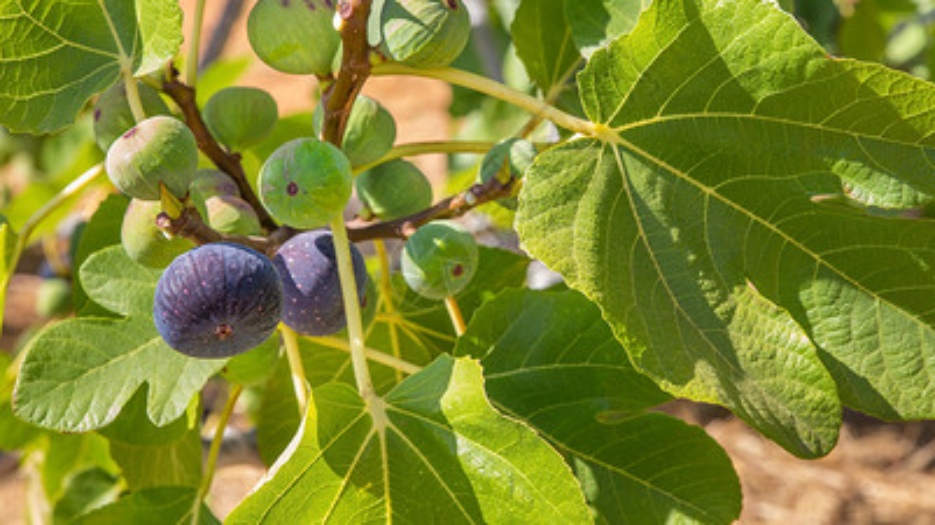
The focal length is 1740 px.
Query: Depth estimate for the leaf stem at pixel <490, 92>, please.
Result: Close to 62.3 centimeters.
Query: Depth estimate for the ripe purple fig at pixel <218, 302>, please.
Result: Close to 57.1 centimeters.
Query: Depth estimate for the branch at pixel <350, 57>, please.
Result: Close to 62.0 centimeters.
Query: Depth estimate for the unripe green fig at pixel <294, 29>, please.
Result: Close to 61.2 centimeters.
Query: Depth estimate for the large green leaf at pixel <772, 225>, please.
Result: Close to 62.2 centimeters.
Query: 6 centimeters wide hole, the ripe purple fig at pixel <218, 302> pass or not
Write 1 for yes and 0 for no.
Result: 1
